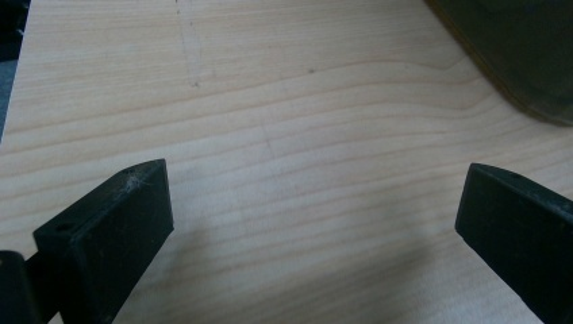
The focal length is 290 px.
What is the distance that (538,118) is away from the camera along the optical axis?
0.133 metres

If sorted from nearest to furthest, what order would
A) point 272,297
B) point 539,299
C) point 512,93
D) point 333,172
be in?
1. point 539,299
2. point 272,297
3. point 333,172
4. point 512,93

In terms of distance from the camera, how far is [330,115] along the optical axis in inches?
5.16

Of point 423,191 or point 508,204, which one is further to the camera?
point 423,191

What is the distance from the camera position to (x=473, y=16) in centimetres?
16.1

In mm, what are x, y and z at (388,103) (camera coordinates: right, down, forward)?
(47, -27, 135)

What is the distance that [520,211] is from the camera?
0.068 metres

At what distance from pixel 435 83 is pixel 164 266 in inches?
5.60

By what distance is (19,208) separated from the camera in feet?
0.360

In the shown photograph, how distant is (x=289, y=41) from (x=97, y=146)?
0.102 metres

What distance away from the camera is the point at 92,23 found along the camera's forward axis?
0.154 metres

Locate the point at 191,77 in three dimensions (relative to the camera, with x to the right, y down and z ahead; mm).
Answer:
(-45, -40, 139)

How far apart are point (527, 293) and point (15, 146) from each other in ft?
0.592

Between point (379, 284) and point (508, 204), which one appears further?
point (379, 284)

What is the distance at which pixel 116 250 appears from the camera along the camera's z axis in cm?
6.3

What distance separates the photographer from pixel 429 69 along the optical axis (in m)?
0.145

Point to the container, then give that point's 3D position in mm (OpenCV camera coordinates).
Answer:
(514, 54), at (116, -55, 149)

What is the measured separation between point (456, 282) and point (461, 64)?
10.6cm
